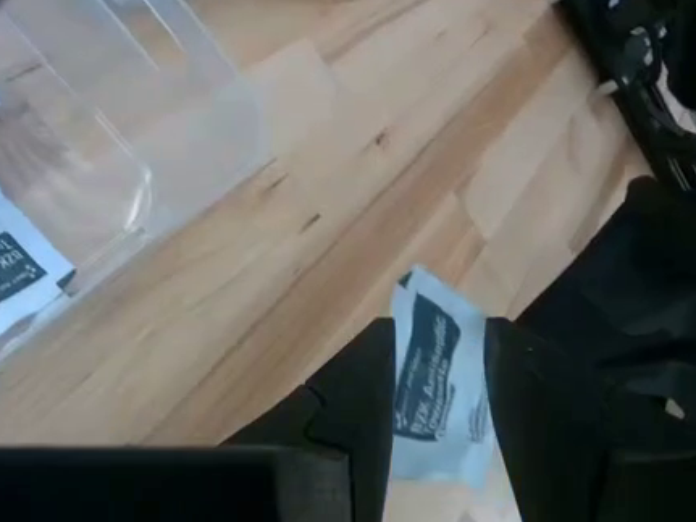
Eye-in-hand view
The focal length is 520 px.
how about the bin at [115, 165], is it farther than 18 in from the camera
no
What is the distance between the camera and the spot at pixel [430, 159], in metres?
0.343 m
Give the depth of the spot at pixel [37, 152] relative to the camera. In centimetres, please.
21.2 cm
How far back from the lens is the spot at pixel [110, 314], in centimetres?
21.6 cm
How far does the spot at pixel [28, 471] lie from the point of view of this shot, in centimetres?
3.7 cm
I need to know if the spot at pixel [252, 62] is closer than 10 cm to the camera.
no
